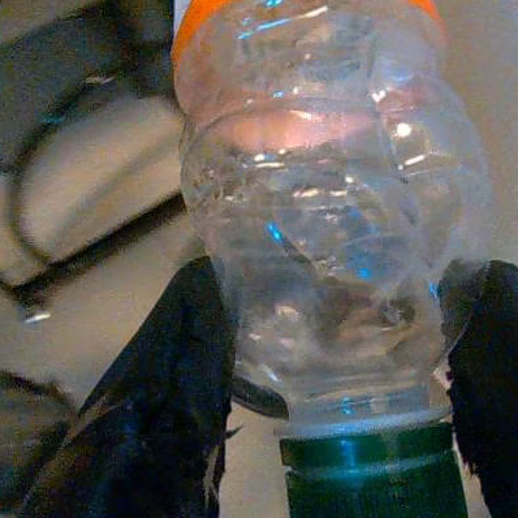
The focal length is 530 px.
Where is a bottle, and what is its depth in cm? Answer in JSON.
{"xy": [335, 182], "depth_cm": 8.2}
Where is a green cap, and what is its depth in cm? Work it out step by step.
Position in the image: (378, 495)
Edges: (289, 506), (462, 488)
Size in pixels = √((462 − 289)² + (506 − 488)²) = 174 px
True size ≈ 2.7 cm
Depth = focal length × true size / size in pixels = 530 × 2.7 / 174 = 8.2 cm
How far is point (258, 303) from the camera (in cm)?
8.6
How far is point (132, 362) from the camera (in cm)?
7.0
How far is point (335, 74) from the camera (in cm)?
9.0
